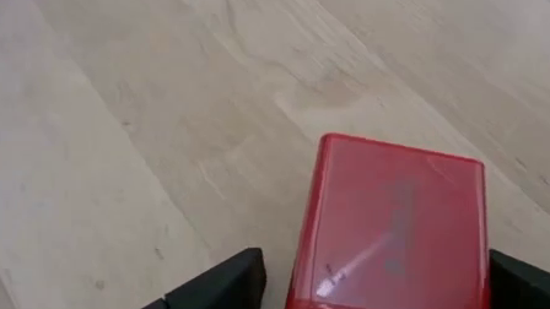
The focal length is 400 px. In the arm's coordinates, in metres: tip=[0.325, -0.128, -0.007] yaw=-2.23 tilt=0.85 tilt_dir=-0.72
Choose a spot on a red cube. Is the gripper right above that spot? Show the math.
Red cube: at (388, 263)
Spot straight below the gripper: (366, 263)
Error right in the picture ≈ 0.000 m
Error up in the picture ≈ -0.009 m
Picture right, in the arm's axes = (cos(yaw), sin(yaw)) = (cos(-2.23), sin(-2.23)) = (-0.612, -0.790)
Picture up, in the arm's axes = (-sin(yaw), cos(yaw)) = (0.790, -0.612)
Move = error right · picture right + error up · picture up = 0.000 · (-0.612, -0.790) + (-0.009) · (0.790, -0.612) = (-0.007, 0.006) m
New position = tip + move = (0.325, -0.128) + (-0.007, 0.006) = (0.318, -0.122) m
Distance to move = √((-0.007)² + 0.006²) = 0.009 m
Lined up (within 0.02 m)? 0.009 < 0.02, so yes
